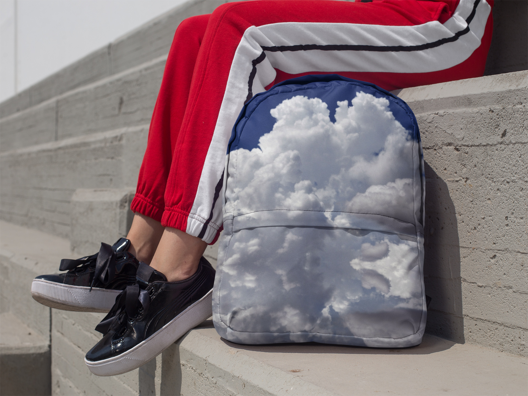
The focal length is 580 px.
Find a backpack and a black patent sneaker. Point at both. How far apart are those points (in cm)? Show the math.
Backpack: at (322, 218), depth ≈ 87.7 cm
Black patent sneaker: at (150, 318), depth ≈ 92.1 cm
Offset in the image plane ≈ 31.6 cm
Depth offset = 92.1 - 87.7 = 4.4 cm
Distance = sqrt(offset in the image plane^2 + depth offset^2) = sqrt(31.6^2 + 4.4^2) = 31.9 cm
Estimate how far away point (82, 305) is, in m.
1.042
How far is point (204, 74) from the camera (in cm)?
97.0
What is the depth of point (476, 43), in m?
1.080
